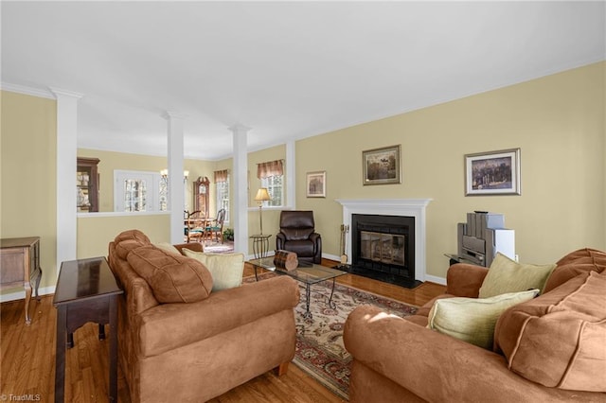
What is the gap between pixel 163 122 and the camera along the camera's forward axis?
193 inches

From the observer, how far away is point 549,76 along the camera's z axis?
2.92 metres

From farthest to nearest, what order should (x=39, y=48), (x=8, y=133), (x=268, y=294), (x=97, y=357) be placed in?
(x=8, y=133)
(x=39, y=48)
(x=97, y=357)
(x=268, y=294)

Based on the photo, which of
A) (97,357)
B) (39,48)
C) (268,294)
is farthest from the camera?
(39,48)

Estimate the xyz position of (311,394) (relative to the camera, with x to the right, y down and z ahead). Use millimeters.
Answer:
(50, 1200, 1703)

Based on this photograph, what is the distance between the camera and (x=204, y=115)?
14.6 feet

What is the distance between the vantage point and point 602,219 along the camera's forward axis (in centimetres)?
267

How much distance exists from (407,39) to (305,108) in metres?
1.96

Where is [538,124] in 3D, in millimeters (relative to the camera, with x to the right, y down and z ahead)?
(2576, -845, 2994)

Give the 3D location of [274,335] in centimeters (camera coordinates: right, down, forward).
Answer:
(-18, 84, 171)

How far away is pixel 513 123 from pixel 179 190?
459 centimetres

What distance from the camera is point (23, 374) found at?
6.12 ft

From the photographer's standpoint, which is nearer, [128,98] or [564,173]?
[564,173]

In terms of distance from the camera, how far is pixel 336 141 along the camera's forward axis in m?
5.15

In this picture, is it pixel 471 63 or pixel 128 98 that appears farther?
pixel 128 98

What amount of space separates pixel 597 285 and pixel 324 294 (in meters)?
2.61

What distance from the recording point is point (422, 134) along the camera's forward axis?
3.93 m

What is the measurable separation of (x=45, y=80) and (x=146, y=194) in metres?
4.55

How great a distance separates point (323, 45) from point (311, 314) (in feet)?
8.47

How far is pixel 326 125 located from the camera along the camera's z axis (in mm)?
5070

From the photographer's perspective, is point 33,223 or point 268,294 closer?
point 268,294

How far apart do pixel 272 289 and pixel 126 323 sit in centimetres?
86

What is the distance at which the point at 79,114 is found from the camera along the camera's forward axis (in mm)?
4426
